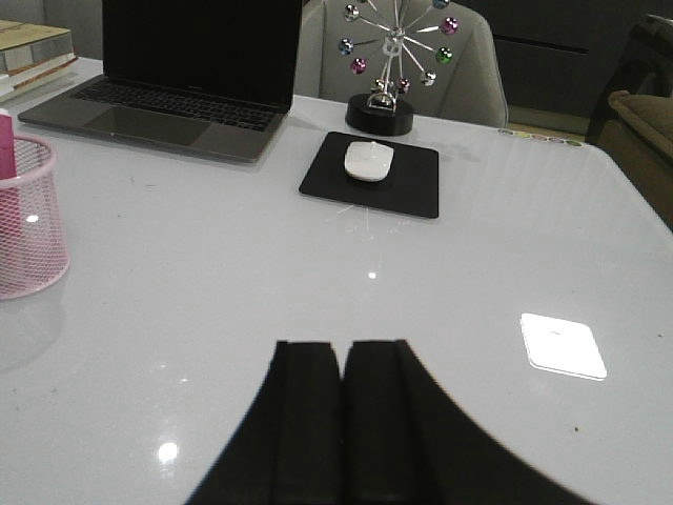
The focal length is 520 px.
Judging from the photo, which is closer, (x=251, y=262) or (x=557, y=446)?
(x=557, y=446)

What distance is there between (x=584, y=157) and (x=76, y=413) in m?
0.79

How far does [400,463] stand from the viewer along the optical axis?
0.264 ft

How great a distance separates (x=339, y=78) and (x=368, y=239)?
0.59m

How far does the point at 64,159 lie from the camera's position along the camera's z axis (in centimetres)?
59.2

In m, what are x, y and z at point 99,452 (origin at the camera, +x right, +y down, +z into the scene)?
(-0.135, 0.123, 0.302)

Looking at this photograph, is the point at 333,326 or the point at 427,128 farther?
the point at 427,128

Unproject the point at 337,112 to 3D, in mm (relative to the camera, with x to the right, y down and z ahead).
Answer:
(6, -211, 853)

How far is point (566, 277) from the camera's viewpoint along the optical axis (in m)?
0.53

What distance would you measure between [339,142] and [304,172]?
0.375ft

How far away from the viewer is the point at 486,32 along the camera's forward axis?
3.232 feet

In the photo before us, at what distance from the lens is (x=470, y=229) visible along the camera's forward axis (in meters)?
0.58

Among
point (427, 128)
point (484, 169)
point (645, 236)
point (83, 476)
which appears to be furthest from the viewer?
point (427, 128)

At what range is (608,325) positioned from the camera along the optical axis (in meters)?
0.47

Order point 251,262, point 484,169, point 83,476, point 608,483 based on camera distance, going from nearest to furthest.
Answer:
1. point 83,476
2. point 608,483
3. point 251,262
4. point 484,169

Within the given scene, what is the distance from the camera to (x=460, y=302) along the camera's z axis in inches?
18.37

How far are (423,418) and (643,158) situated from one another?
1.55 meters

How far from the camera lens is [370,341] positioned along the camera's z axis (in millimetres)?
117

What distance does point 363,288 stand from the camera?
46.4cm

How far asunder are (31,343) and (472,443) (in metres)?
0.37

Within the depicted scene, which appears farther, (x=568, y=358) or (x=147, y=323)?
(x=568, y=358)

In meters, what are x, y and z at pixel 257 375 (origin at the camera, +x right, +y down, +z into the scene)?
(-0.054, 0.095, 0.366)

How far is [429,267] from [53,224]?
33.0 cm
